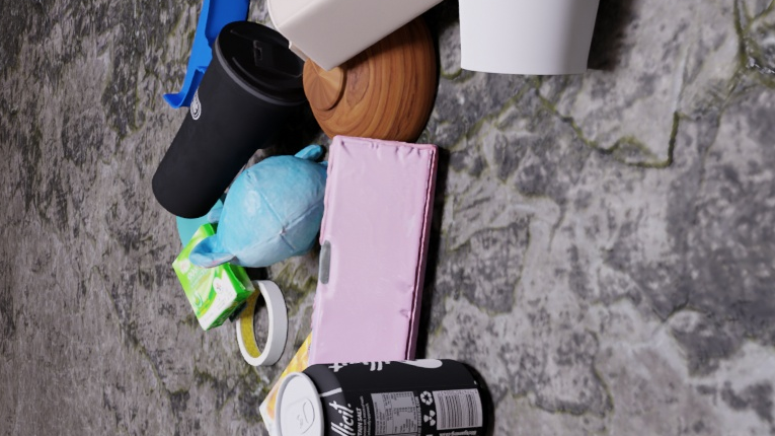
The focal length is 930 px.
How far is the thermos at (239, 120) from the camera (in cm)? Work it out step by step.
Opposite edges: (276, 31), (190, 218)
Actual span across the line of sight ≈ 21.0 cm
Span in the image = √((276 - 190)² + (218 - 31)²) = 206 px
Distance = focal length · actual span / span in the image = 930 · 21.0 / 206 = 94.8 cm
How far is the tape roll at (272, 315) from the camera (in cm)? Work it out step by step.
Opposite edges: (262, 279), (261, 367)
Actual span across the line of sight ≈ 9.7 cm
Span in the image = √((262 - 261)² + (367 - 279)²) = 88 px
Distance = focal length · actual span / span in the image = 930 · 9.7 / 88 = 102.5 cm
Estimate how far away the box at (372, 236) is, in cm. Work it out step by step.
Opposite edges: (385, 140), (363, 361)
Actual span across the line of sight ≈ 18.6 cm
Span in the image = √((385 - 363)² + (361 - 140)²) = 222 px
Distance = focal length · actual span / span in the image = 930 · 18.6 / 222 = 77.9 cm
